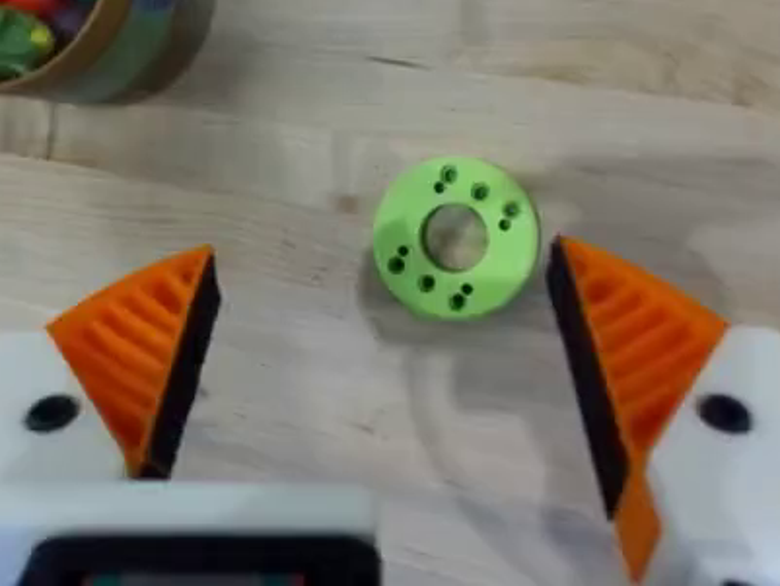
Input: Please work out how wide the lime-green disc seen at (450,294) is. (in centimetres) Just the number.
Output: 8.8
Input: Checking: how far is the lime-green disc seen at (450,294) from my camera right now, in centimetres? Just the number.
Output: 38.3
